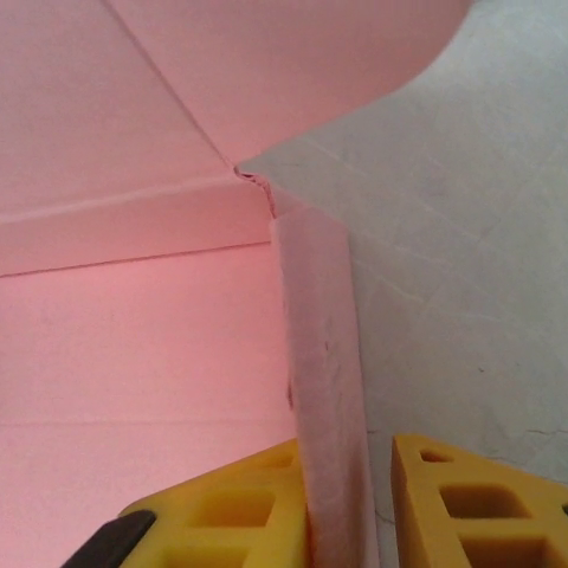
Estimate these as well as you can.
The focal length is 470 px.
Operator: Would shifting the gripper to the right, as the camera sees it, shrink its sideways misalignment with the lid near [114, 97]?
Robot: no
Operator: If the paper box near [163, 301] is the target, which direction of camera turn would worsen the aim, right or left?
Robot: right
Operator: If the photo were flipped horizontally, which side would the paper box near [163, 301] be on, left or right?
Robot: right
